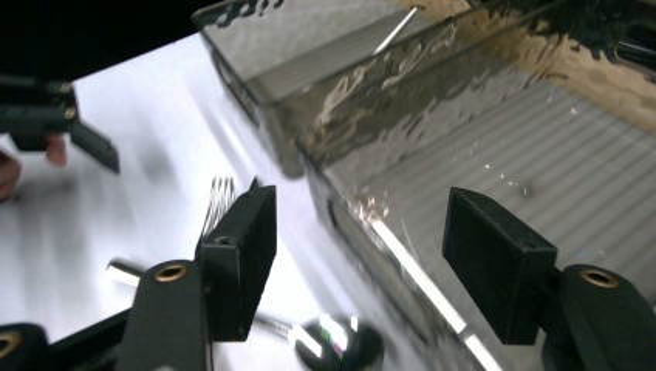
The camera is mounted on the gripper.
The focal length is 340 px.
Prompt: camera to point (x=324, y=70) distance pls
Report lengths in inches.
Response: Point (x=324, y=70) sits about 13.5 inches away.

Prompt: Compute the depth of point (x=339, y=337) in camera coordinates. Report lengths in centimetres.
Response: 18.0 centimetres, roughly.

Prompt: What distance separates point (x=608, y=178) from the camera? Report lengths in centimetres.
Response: I'd say 22.9 centimetres.

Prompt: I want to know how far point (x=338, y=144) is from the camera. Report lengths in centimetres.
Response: Estimated at 21.0 centimetres.

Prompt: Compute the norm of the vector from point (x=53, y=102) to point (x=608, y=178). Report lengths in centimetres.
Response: roughly 38.9 centimetres

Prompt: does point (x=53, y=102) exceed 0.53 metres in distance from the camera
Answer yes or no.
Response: No.

